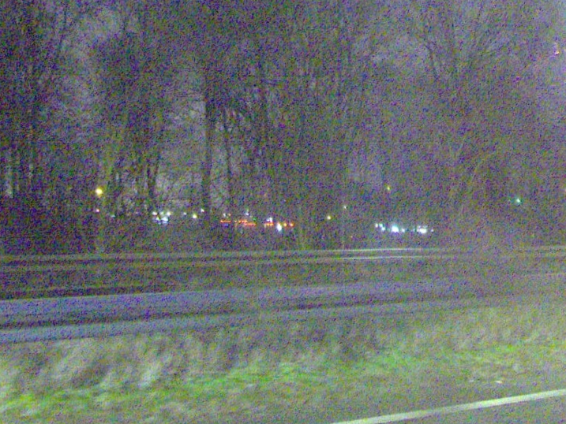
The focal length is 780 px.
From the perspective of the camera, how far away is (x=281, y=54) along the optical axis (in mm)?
26610

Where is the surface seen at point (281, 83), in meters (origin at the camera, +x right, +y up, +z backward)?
(-0.03, 3.96, -24.96)

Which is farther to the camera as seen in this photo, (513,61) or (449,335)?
(513,61)

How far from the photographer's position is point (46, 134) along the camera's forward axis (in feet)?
89.8

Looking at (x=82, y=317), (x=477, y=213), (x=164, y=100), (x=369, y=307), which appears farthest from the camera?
(x=477, y=213)

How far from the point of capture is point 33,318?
5755mm

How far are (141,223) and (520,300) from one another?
1346 cm

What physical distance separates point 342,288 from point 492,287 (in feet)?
6.00

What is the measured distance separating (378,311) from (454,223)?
18.2 meters

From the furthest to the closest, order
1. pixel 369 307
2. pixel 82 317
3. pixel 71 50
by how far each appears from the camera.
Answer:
pixel 71 50 > pixel 369 307 > pixel 82 317

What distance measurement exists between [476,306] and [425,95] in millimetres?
16565

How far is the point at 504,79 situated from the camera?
24337 mm

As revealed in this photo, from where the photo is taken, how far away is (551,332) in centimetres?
798

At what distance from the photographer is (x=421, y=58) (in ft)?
79.5

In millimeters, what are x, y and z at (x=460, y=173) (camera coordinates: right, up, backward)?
(5756, 1188, -24840)

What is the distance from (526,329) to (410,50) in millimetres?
22331

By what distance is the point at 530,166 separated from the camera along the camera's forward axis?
1041 inches

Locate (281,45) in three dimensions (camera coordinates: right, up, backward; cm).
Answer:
(-3, 550, -2656)

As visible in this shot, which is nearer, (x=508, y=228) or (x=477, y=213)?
(x=508, y=228)

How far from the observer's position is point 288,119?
27297 mm

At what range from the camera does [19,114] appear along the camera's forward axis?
28996 mm

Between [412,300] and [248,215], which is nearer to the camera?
[412,300]

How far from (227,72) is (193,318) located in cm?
2283
